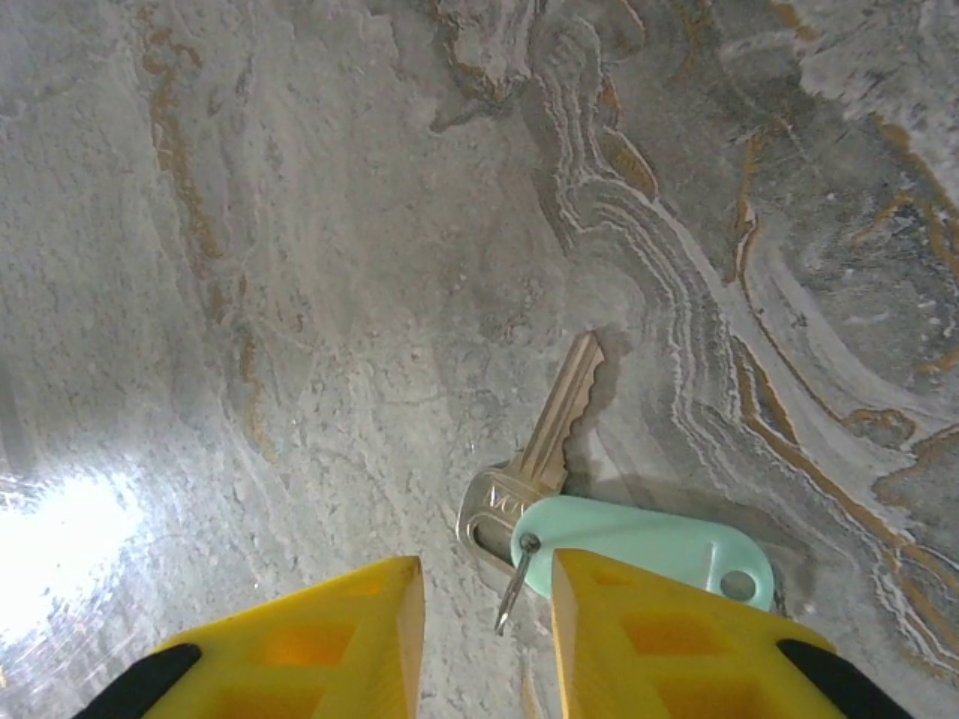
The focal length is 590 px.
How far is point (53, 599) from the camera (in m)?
0.178
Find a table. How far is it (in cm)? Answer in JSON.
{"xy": [62, 539], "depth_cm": 17.5}
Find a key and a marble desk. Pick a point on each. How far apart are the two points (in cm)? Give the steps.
Key: at (547, 429), depth ≈ 12.0 cm
Marble desk: at (300, 300), depth ≈ 14.1 cm
Offset across the image ≈ 6.4 cm
Depth offset = 14.1 − 12.0 = 2.1 cm
Straight-line distance = √(offset across the image² + depth offset²) = √(6.4² + 2.1²) = 6.7 cm
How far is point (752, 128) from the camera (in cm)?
10.5
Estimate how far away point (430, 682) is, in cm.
13.3
